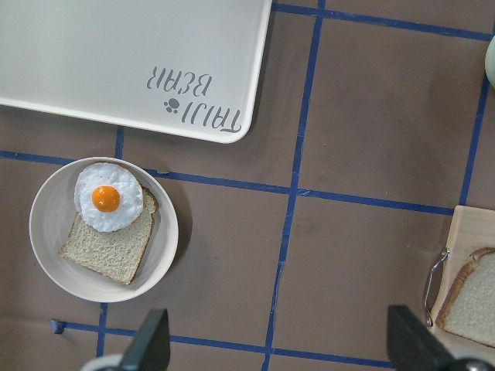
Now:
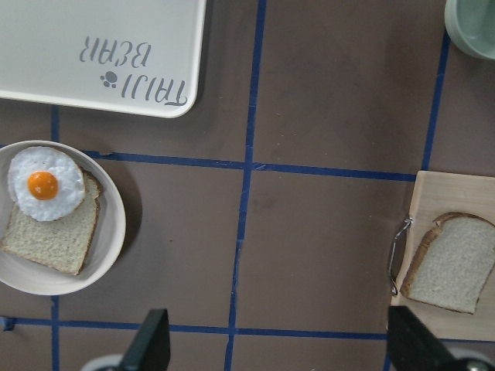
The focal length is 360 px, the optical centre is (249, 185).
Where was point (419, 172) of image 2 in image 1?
[457, 207]
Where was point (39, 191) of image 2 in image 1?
[102, 203]
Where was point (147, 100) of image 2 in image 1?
[204, 125]
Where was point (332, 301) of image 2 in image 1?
[367, 328]
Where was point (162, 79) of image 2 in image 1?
[220, 107]
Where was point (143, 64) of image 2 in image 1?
[203, 93]
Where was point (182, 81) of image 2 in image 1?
[238, 110]
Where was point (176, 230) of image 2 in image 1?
[222, 248]
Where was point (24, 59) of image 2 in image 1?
[99, 85]
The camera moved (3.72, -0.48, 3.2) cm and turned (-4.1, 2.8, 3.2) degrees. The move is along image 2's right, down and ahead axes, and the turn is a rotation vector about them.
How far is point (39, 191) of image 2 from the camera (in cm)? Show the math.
Same point in image 1: (102, 203)
Lens distortion: small
Corrected for the turn = (102, 203) rotated by (4.1, -2.8, -3.2) degrees = (82, 186)
Shift in x = 82 - 39 = 43 px
Pixels from centre = 82 - 249 = -167 px
Depth = (focal length · move right - pixels from centre · move ahead) / shift = (360 · 3.72 - (-167) · 3.2) / 43 = (1339.2 - (-534.4)) / 43 = 1873.6 / 43 = 43.6 cm
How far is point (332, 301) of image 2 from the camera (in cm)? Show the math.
Same point in image 1: (367, 328)
Lens distortion: small
Corrected for the turn = (367, 328) rotated by (4.1, -2.8, -3.2) degrees = (352, 291)
Shift in x = 352 - 332 = 20 px
Pixels from centre = 352 - 249 = 103 px
Depth = (focal length · move right - pixels from centre · move ahead) / shift = (360 · 3.72 - 103 · 3.2) / 20 = (1339.2 - 329.6) / 20 = 1009.6 / 20 = 50.5 cm
